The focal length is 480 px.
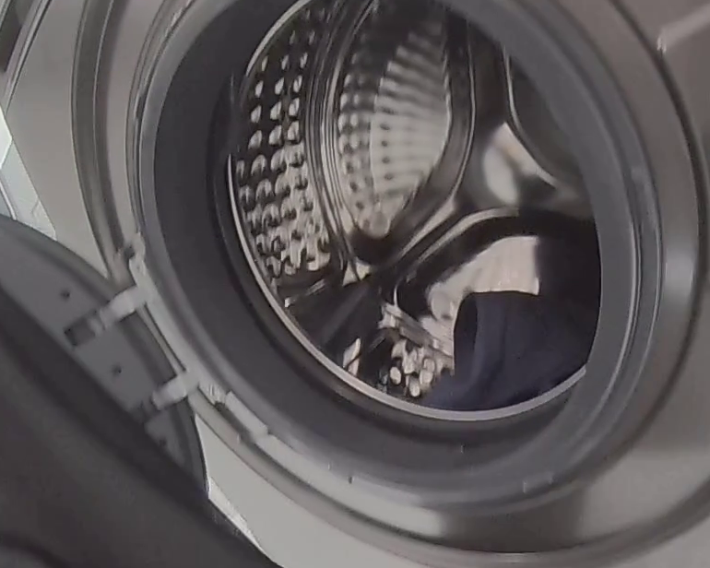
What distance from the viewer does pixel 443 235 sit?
537 millimetres

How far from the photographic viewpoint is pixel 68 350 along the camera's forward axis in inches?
13.27

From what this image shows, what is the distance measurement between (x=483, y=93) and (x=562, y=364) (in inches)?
10.47

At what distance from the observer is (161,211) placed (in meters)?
0.33

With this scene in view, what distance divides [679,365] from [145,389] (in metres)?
0.35

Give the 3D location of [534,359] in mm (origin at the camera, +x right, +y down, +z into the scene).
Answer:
(146, 58, 374)

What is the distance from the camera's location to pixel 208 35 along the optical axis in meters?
0.25

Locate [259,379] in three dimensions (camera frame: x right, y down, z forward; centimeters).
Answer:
(-7.4, 7.0, 36.6)

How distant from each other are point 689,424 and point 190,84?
1.048ft

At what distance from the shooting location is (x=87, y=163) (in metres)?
0.35

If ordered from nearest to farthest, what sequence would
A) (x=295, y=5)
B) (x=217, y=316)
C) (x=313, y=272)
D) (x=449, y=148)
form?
1. (x=295, y=5)
2. (x=217, y=316)
3. (x=449, y=148)
4. (x=313, y=272)

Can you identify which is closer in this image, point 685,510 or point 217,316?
point 685,510

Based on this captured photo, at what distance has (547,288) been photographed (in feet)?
1.59

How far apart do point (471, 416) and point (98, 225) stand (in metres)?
0.33

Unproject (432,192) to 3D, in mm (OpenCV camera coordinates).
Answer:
(80, -100, 522)

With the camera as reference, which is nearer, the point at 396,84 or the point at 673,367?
the point at 673,367

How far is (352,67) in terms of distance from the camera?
547 millimetres

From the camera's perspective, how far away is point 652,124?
146 millimetres

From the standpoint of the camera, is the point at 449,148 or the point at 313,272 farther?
the point at 313,272

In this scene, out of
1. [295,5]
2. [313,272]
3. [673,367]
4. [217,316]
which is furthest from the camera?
[313,272]

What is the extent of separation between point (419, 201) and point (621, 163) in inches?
15.33

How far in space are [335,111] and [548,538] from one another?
49.8 cm

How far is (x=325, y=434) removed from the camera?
1.134ft
